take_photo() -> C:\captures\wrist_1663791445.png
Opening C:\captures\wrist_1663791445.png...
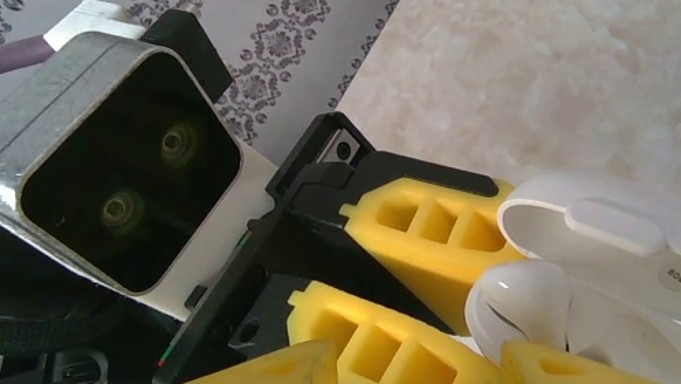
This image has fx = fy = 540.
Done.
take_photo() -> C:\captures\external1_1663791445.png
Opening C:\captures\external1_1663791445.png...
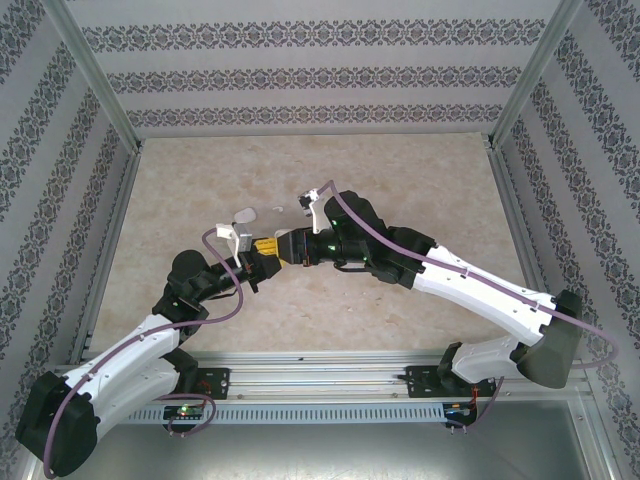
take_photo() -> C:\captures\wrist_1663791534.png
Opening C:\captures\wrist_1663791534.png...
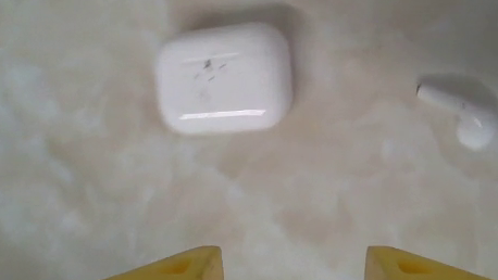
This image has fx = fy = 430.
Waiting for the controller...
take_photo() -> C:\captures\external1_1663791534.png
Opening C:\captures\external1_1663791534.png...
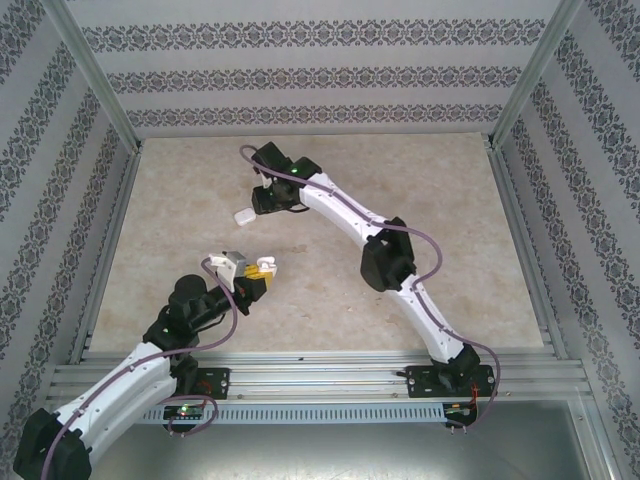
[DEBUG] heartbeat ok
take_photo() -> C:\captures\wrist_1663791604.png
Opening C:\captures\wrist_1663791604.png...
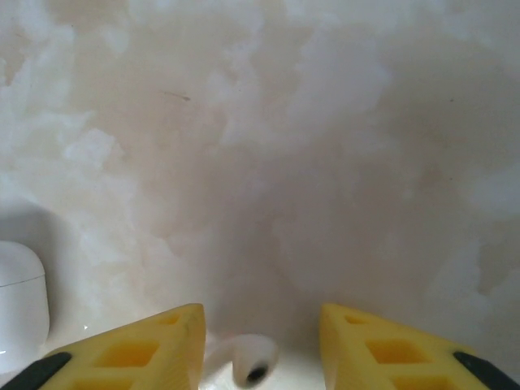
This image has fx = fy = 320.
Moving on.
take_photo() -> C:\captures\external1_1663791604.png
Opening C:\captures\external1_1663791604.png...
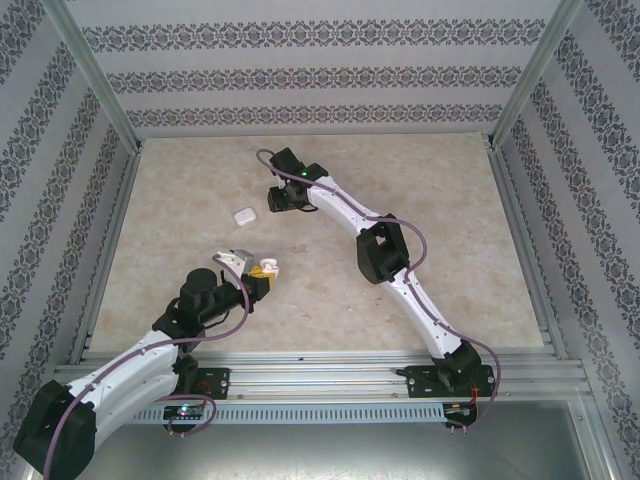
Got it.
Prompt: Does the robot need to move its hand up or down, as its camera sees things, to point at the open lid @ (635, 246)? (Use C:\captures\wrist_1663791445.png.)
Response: up

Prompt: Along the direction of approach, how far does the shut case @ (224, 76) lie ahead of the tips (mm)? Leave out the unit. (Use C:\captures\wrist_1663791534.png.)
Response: 92

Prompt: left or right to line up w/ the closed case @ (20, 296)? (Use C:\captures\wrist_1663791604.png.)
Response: left

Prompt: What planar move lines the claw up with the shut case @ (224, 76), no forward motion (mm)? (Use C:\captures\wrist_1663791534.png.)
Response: left by 27, up by 8

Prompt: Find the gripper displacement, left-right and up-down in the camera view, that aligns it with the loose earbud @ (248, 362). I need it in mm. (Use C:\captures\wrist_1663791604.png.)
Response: left by 4, down by 17

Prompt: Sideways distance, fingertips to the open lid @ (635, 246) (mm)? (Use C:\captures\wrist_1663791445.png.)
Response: right by 35

